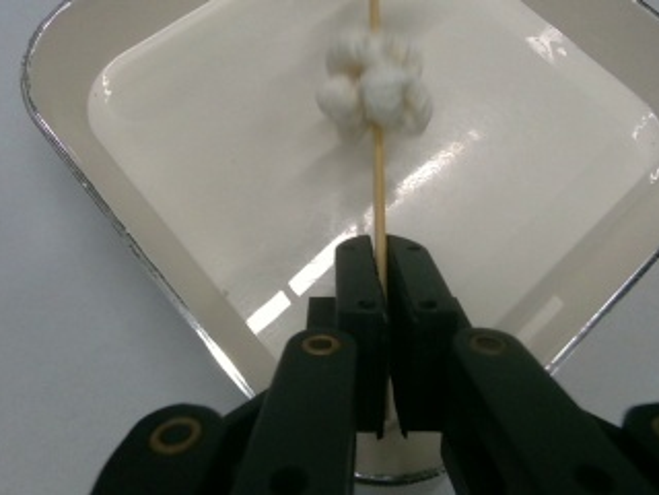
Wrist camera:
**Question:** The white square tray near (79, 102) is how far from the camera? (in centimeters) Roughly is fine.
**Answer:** From the lens, the white square tray near (79, 102) is about 12 cm away.

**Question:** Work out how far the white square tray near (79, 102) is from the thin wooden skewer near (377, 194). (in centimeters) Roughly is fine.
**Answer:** In the real scene, the white square tray near (79, 102) and the thin wooden skewer near (377, 194) are separated by 9 cm, point to point.

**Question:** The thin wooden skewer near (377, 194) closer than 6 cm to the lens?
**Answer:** No

